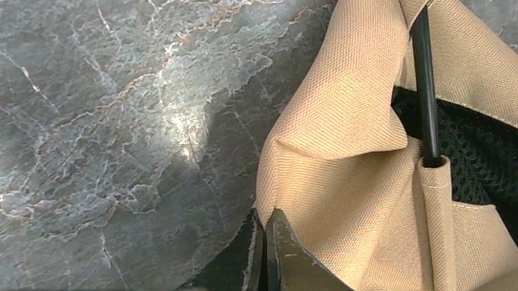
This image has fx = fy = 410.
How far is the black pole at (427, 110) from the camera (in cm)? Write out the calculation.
Actual size ≈ 5.5 cm
Endpoints: (418, 16), (433, 167)
Size in pixels = √((433 − 418)² + (167 − 16)²) = 152 px
Depth = focal length × actual size / size in pixels = 410 × 5.5 / 152 = 14.8 cm
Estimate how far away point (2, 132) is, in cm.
11.2
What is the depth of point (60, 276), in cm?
12.9
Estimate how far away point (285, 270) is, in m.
0.09
